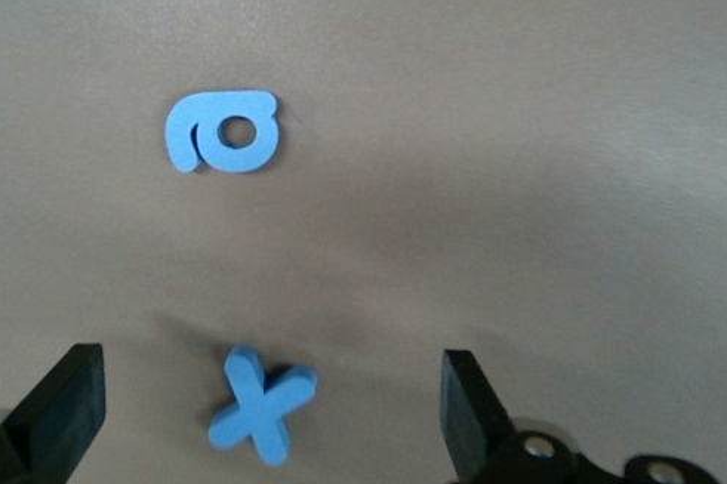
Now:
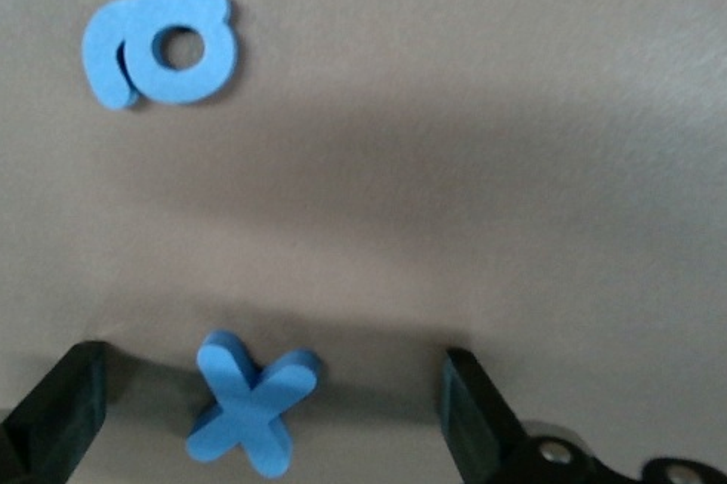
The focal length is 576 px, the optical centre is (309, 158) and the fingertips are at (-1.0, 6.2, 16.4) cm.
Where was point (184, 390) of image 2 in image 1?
[211, 390]
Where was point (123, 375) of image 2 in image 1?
[162, 374]
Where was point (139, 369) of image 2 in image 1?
[175, 370]
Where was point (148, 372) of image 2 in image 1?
[183, 373]
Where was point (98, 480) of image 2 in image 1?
[130, 457]
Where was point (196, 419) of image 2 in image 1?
[217, 413]
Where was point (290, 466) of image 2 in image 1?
[289, 457]
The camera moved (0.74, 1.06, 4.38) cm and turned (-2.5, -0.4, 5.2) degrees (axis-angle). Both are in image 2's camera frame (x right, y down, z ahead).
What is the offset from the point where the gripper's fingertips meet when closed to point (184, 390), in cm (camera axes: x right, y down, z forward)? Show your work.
In image 1: (211, 390)
Lens distortion: small
Corrected for the turn = (211, 390) rotated by (2.5, 0.4, -5.2) degrees = (237, 369)
Parallax in x = 237 - 184 = 53 px
Pixels from centre = 237 - 309 = -72 px
Depth = (focal length * move right - pixels from centre * move ahead) / parallax = (576 * 0.74 - (-72) * 4.38) / 53 = (426.24 - (-315.36)) / 53 = 741.6 / 53 = 14.0 cm
Right of the camera = (x - centre x) * depth / focal length = (184 - 309) * 14.0 / 576 = -3.0 cm
Down from the camera = (y - centre y) * depth / focal length = (390 - 158) * 14.0 / 576 = 5.6 cm
Offset = (right, down, depth) - fingertips = (-3.0, 5.6, 14.0) - (-1.0, 6.2, 16.4) = (-2.0, -0.6, -2.4) cm
Between the fingers? maybe
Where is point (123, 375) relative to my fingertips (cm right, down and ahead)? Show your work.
In image 1: (162, 374)
Lens distortion: small
Corrected for the turn = (162, 374) rotated by (2.5, 0.4, -5.2) degrees = (187, 357)
Parallax in x = 187 - 123 = 64 px
Pixels from centre = 187 - 309 = -122 px
Depth = (focal length * move right - pixels from centre * move ahead) / parallax = (576 * 0.74 - (-122) * 4.38) / 64 = (426.24 - (-534.36)) / 64 = 960.6 / 64 = 15.0 cm
Right of the camera = (x - centre x) * depth / focal length = (123 - 309) * 15.0 / 576 = -4.8 cm
Down from the camera = (y - centre y) * depth / focal length = (375 - 158) * 15.0 / 576 = 5.7 cm
Offset = (right, down, depth) - fingertips = (-4.8, 5.7, 15.0) - (-1.0, 6.2, 16.4) = (-3.8, -0.5, -1.4) cm
Between the fingers? maybe
